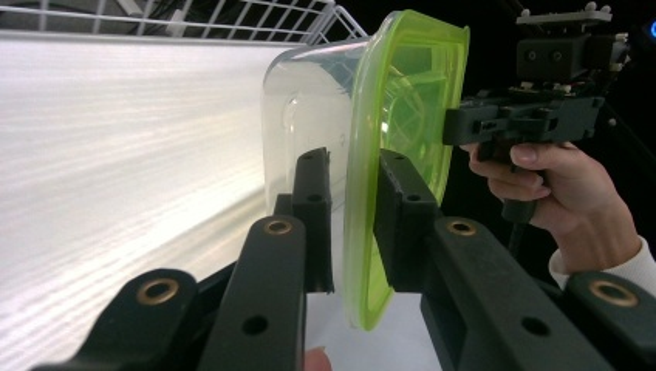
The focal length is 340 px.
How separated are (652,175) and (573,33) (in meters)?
1.052

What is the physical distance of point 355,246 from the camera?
0.343 ft

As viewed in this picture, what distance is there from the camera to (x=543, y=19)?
0.785ft

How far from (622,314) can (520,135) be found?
0.190 meters

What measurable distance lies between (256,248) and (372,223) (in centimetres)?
4.6

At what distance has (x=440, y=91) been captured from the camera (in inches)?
7.51

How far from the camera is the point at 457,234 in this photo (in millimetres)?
73

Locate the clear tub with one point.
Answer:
(305, 116)

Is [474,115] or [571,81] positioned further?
[571,81]

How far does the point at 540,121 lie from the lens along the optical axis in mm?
207

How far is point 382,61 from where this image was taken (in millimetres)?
98

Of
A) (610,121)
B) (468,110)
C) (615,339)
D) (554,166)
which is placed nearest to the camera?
(615,339)

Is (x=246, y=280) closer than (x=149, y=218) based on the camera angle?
Yes

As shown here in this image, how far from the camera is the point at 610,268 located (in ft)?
0.940

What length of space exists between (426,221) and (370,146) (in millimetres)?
30

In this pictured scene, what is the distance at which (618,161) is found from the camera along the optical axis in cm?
98.4

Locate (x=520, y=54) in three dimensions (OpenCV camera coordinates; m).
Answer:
(0.149, -0.100, 0.254)

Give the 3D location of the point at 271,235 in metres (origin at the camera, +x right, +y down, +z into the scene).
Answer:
(-0.012, 0.011, 0.071)
